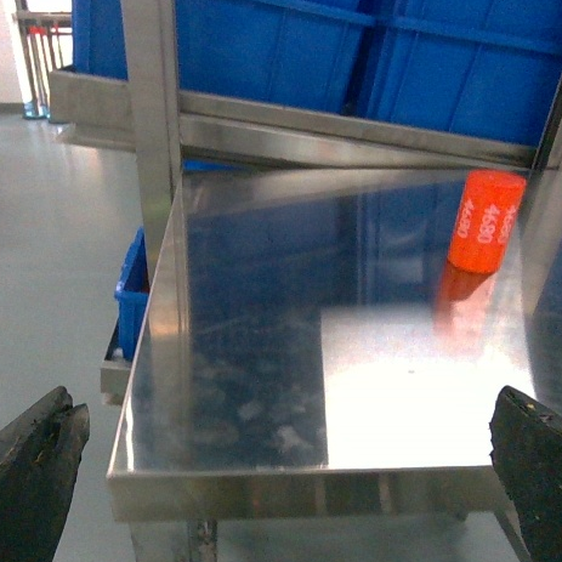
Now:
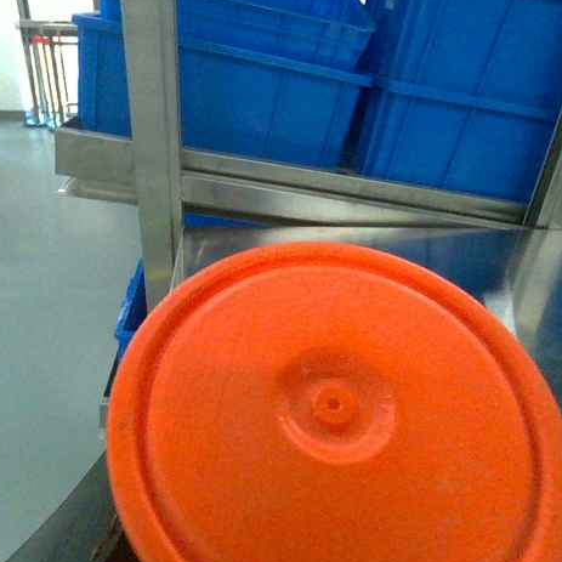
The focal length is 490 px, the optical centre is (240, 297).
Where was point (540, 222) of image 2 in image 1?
[550, 163]
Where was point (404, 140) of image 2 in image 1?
[409, 80]
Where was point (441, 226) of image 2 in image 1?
[448, 169]
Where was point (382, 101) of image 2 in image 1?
[386, 38]
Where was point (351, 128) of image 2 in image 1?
[353, 74]
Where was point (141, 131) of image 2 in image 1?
[137, 68]
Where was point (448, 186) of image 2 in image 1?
[455, 129]
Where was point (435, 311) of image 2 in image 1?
moved
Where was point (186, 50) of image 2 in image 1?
out of view
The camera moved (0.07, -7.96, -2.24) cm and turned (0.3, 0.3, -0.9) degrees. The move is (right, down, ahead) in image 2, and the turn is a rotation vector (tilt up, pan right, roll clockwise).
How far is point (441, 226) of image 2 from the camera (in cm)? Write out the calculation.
Same point in image 1: (448, 169)
Lens distortion: small
With the camera's turn undone = (448, 169) rotated by (-0.3, -0.3, 0.9) degrees = (447, 175)
Shift in y = 175 - 226 = -51 px
Pixels from centre = 175 - 297 = -122 px
Depth = (focal length * move down - pixels from centre * move ahead) / shift = (490 * (-7.96) - (-122) * (-2.24)) / (-51) = (-3900.4 - 273.28) / (-51) = -4173.68 / (-51) = 81.8 cm
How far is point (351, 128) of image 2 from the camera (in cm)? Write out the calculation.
Same point in image 1: (353, 74)
Lens distortion: small
With the camera's turn undone = (353, 74) rotated by (-0.3, -0.3, 0.9) degrees = (353, 79)
Shift in y = 79 - 128 = -49 px
Pixels from centre = 79 - 297 = -218 px
Depth = (focal length * move down - pixels from centre * move ahead) / shift = (490 * (-7.96) - (-218) * (-2.24)) / (-49) = (-3900.4 - 488.32) / (-49) = -4388.72 / (-49) = 89.6 cm
